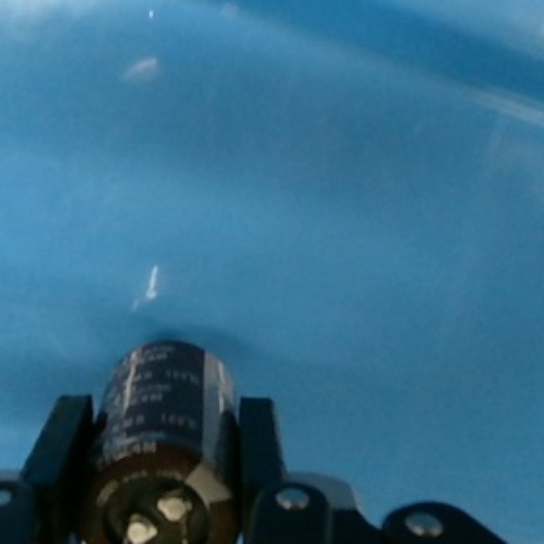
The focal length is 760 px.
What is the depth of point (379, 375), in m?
0.185
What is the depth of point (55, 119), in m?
0.170
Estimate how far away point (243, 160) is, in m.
0.173
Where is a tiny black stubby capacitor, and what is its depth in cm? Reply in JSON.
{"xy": [162, 459], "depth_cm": 12.9}
